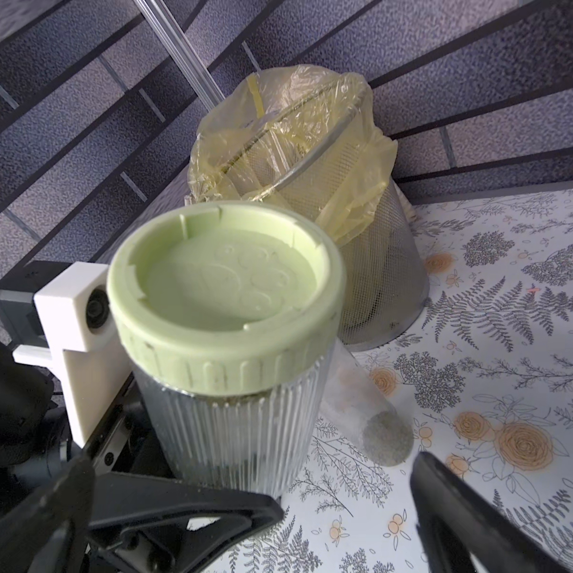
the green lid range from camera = 115mm
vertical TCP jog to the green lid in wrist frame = up: 40mm
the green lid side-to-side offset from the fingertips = left: 9mm
